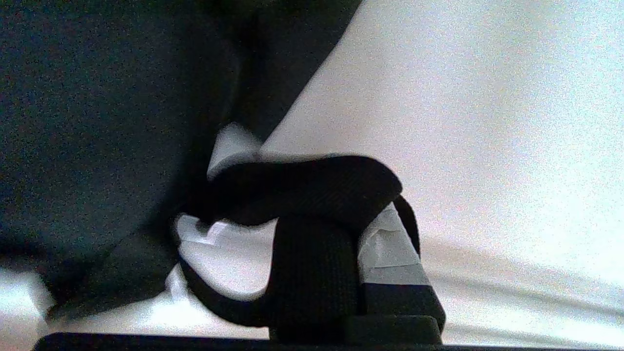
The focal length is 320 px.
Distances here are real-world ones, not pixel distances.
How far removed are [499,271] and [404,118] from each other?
0.180 meters

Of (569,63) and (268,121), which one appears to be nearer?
(268,121)

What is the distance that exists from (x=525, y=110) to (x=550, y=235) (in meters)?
0.129

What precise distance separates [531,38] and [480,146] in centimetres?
10.2

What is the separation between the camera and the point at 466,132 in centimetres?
26.0

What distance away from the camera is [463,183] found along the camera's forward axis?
267mm

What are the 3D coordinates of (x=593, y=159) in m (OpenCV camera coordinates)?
(0.285, -0.021, 0.318)

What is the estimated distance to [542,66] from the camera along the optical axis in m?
0.276

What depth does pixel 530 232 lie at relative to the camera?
299mm

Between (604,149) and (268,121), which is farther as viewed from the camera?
(604,149)

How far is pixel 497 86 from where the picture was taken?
26.2 centimetres

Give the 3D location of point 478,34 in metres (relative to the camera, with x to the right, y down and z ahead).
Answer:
(0.132, -0.116, 0.250)

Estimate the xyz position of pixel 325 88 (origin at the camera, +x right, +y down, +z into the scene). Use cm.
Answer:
(0.9, -6.3, 21.7)

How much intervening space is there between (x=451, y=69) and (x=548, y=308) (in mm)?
278

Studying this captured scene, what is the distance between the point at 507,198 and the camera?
0.932ft

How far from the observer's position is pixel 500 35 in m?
0.256

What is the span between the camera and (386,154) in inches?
9.48

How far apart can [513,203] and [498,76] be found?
11.5cm

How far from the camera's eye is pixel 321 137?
0.729 ft

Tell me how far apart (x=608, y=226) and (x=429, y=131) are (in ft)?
0.845
